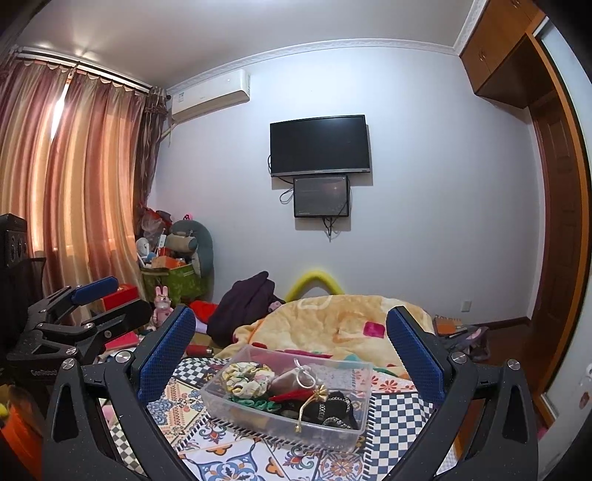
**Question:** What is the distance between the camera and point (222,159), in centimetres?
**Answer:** 181.5

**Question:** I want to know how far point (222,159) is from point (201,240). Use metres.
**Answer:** 0.719

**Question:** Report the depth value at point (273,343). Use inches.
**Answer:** 31.0

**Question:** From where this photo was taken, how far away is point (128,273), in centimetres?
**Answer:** 155.0

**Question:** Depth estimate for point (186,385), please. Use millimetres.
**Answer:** 386

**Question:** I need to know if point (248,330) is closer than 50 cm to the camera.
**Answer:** No

